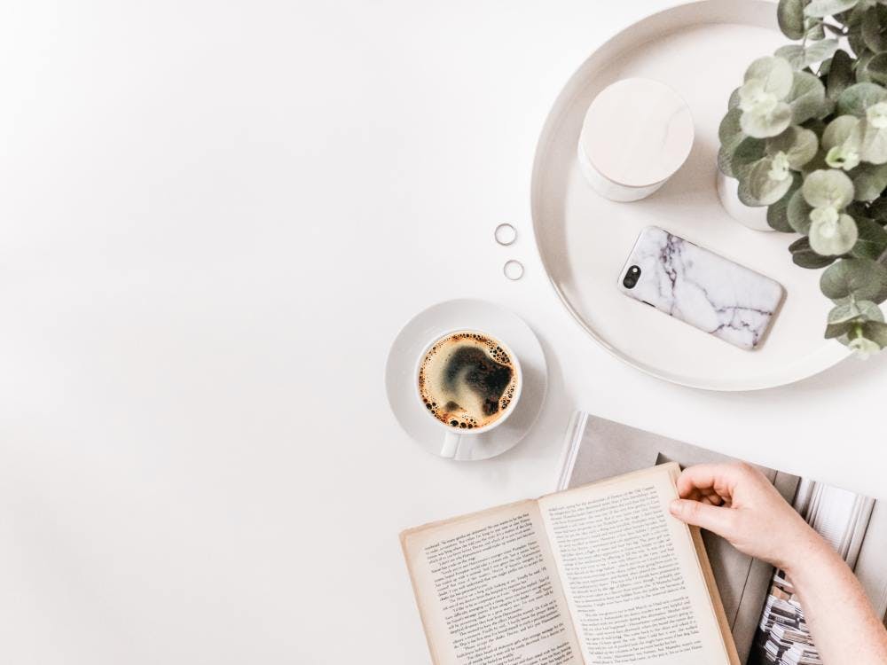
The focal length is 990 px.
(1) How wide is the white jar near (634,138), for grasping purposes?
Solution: 9 cm.
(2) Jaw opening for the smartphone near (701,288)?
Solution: 6 cm.
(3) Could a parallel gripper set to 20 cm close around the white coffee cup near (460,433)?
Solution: Yes.
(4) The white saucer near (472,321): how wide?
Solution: 14 cm.
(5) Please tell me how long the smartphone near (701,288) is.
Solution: 13 cm.
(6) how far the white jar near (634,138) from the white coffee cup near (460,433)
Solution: 29 cm.
